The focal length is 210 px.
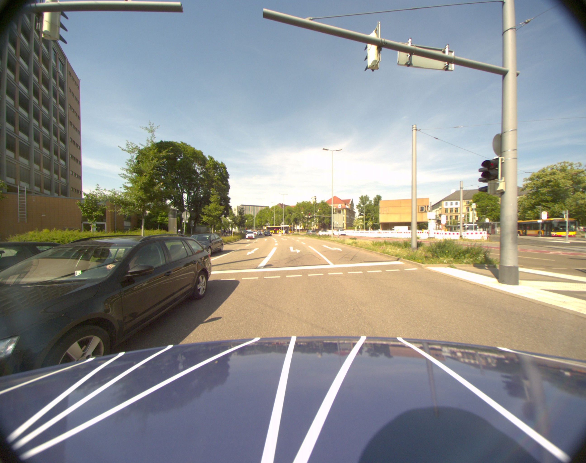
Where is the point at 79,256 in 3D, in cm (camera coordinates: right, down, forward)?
(-305, 32, 293)

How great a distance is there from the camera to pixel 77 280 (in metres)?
3.31

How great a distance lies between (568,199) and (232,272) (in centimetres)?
9257

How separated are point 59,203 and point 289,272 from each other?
29.6m

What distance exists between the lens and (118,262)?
3059mm

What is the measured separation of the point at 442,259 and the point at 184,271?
31.3 feet

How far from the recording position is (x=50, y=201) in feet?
72.1

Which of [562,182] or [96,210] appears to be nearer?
[96,210]

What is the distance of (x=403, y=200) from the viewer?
42.3m

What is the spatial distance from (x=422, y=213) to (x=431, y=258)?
37.0m

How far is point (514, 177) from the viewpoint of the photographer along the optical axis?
4.92 metres

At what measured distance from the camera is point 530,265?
901 cm

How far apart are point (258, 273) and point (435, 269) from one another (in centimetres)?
648

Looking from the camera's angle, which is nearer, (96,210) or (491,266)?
(491,266)

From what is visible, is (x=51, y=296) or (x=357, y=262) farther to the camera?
(x=357, y=262)

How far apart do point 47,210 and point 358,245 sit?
1265 inches

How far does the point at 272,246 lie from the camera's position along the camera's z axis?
788 inches

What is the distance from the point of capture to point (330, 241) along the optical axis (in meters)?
23.0

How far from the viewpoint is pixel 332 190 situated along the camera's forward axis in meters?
27.4

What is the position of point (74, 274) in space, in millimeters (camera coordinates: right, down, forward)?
(-3657, 680, 3422)

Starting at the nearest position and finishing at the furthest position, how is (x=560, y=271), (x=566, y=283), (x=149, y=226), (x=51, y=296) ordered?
(x=51, y=296) < (x=566, y=283) < (x=560, y=271) < (x=149, y=226)

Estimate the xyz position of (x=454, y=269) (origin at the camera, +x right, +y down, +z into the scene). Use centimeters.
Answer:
(582, 129, 748)

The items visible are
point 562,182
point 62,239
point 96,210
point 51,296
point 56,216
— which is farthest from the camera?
point 562,182
